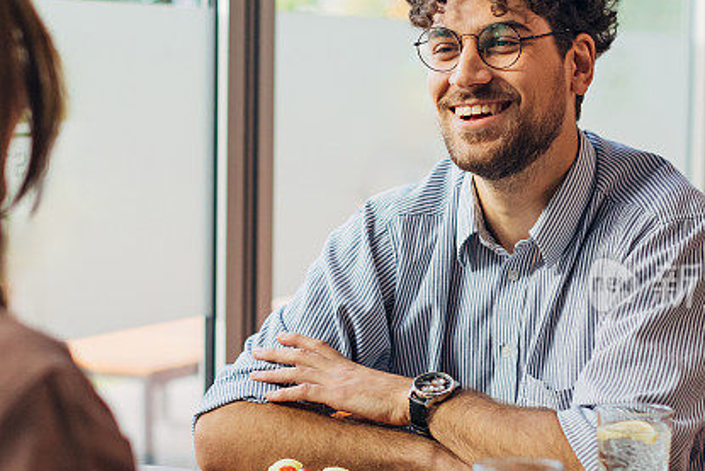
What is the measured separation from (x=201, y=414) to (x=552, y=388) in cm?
49

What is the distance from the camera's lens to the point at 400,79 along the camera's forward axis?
3.75 meters

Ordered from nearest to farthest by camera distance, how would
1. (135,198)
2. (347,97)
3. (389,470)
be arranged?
(389,470) < (135,198) < (347,97)

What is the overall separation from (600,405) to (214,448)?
21.7 inches

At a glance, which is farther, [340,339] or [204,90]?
[204,90]

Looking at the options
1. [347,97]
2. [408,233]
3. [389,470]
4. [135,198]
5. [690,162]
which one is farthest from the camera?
[690,162]

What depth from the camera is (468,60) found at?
2165 millimetres

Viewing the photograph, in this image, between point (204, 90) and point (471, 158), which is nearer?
point (471, 158)

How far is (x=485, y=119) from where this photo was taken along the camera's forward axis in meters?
2.13

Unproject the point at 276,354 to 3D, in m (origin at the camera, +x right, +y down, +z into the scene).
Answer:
(-0.11, 0.17, 2.04)

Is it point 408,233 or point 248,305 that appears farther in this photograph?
point 248,305

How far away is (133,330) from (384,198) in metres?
0.87

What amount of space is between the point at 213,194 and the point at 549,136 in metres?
1.19

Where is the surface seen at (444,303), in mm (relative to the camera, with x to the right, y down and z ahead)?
(136, 101, 2153)

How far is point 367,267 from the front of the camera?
219cm

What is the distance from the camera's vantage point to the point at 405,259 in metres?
2.21

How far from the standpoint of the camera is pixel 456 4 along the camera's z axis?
221 centimetres

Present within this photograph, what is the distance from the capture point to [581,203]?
211 cm

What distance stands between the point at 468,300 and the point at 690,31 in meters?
3.98

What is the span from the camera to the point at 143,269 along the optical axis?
117 inches

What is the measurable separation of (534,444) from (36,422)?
1.03 m

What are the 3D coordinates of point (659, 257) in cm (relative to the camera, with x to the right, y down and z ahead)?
(42, 3, 200)

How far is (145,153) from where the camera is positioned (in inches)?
117
